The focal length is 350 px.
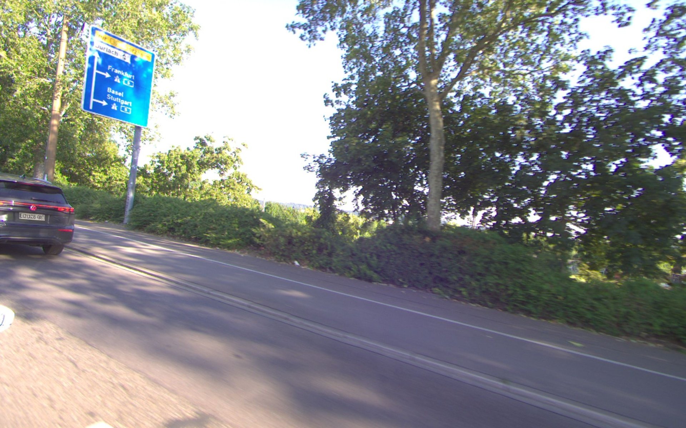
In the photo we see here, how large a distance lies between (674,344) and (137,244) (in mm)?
13728

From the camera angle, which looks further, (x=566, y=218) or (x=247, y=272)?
(x=566, y=218)

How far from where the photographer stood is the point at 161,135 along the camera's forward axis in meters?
26.4

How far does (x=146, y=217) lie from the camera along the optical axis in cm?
1452

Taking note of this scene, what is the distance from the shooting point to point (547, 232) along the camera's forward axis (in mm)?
8631

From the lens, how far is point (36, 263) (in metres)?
7.05

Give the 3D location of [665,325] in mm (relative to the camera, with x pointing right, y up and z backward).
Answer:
(6013, -1835, -6612)

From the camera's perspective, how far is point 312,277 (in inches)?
359

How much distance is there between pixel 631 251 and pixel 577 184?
198 cm

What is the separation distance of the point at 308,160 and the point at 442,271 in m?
6.36

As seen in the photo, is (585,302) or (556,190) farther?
(556,190)

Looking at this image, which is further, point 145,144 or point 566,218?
point 145,144

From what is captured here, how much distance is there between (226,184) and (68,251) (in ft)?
61.9

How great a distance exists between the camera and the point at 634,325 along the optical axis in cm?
663

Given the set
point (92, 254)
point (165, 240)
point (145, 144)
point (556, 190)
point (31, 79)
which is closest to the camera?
point (556, 190)

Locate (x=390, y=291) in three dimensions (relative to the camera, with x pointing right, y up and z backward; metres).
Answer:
(1.11, -1.58, -8.57)

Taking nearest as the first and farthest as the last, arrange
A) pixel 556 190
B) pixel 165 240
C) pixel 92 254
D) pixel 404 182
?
pixel 556 190 → pixel 92 254 → pixel 404 182 → pixel 165 240

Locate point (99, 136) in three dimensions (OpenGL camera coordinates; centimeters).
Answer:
(-2195, 755, -3158)

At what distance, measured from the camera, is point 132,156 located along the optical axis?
27.4m

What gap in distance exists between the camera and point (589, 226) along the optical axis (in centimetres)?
1006

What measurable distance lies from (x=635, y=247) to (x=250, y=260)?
431 inches

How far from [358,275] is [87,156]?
31587mm

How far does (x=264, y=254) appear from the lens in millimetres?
11779
